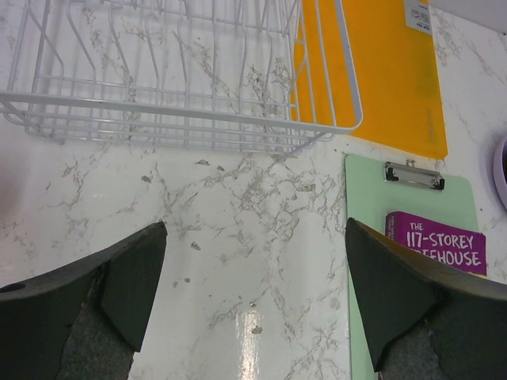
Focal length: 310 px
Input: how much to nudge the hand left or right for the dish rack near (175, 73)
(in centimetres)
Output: 9.5 cm left.
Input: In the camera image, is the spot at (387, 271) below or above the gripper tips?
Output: The spot at (387, 271) appears below the gripper tips in the camera image.
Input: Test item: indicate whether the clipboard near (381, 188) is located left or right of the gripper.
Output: My answer: right.
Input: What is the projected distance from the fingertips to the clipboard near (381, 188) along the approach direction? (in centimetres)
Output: Looks like 18.0 cm.
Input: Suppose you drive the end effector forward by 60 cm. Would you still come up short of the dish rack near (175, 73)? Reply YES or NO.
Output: NO.
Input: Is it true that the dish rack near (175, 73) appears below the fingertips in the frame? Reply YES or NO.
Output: NO.
